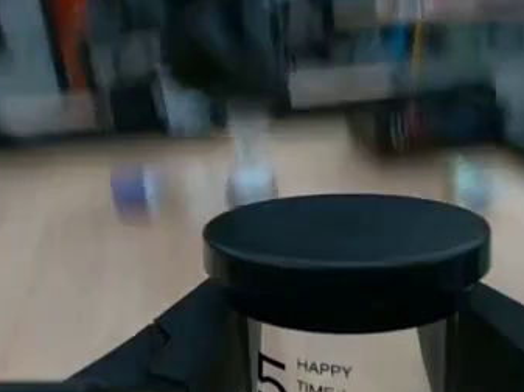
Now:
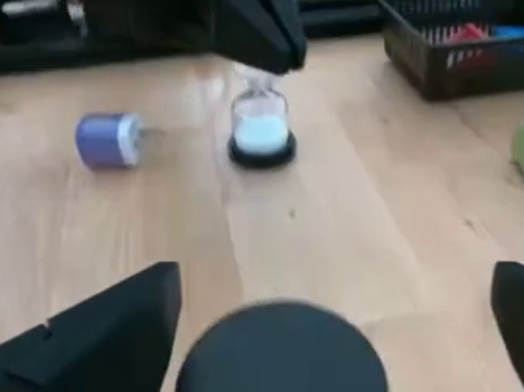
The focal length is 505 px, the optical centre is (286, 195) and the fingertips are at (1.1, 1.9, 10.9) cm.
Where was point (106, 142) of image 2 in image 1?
[134, 188]
